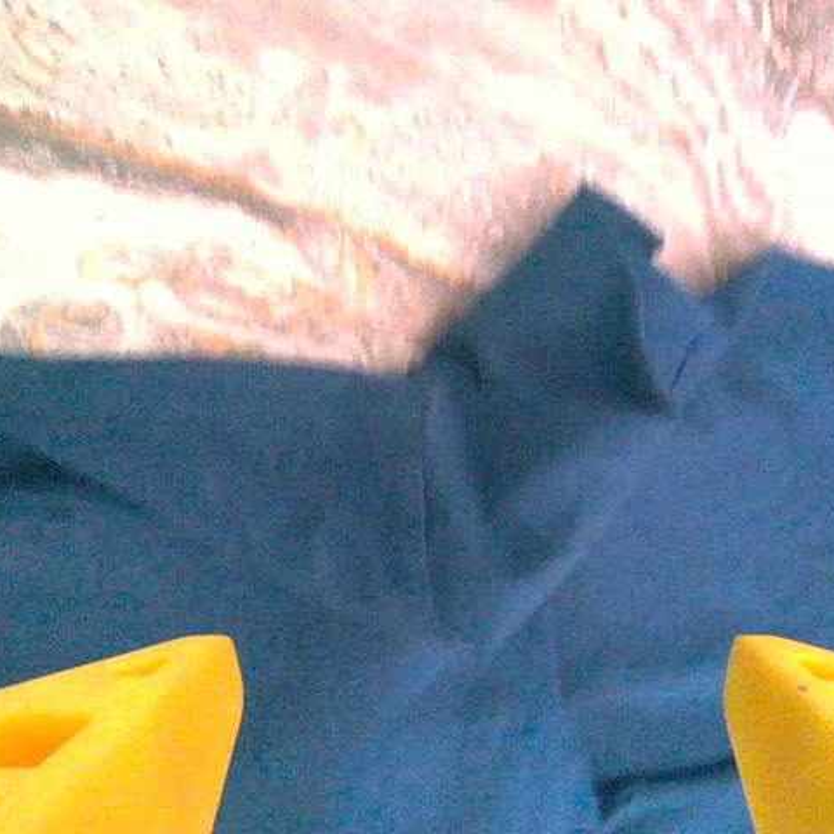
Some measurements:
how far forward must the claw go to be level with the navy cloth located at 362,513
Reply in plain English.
About 9.5 centimeters, forward only.
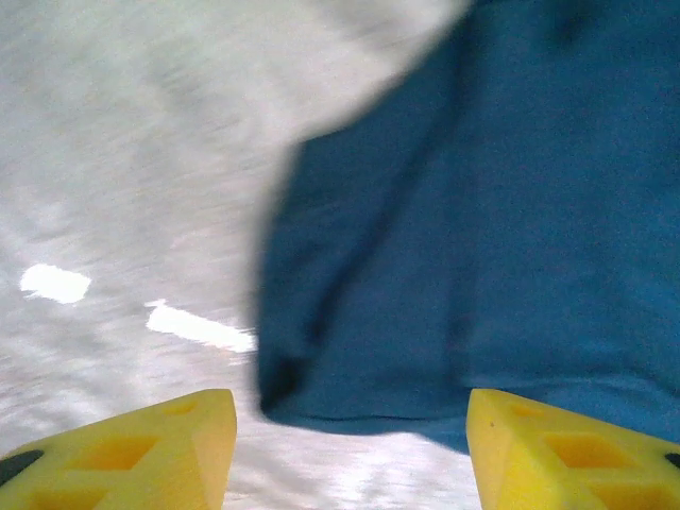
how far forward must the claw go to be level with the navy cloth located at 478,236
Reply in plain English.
About 10.1 centimeters, forward only.
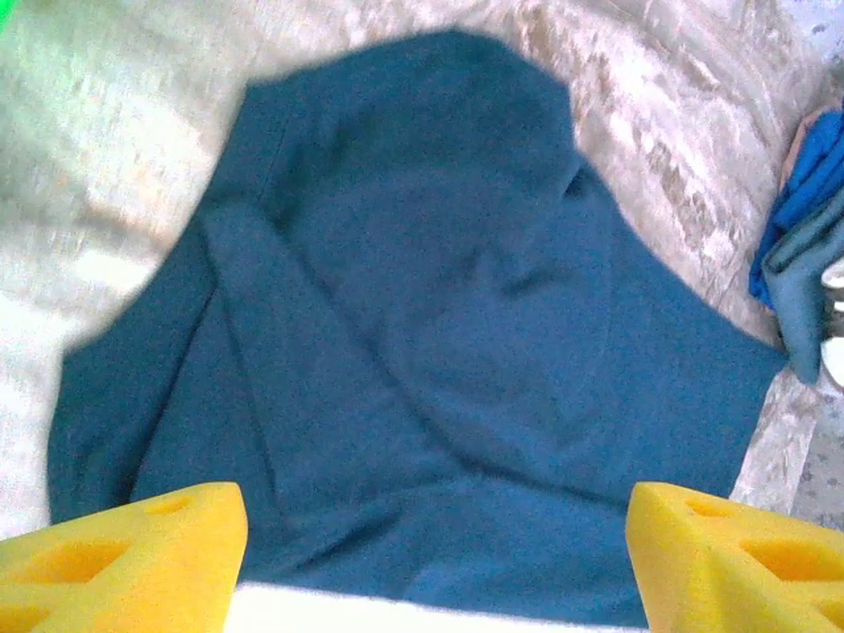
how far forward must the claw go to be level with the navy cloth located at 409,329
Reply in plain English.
About 19.6 centimeters, forward only.
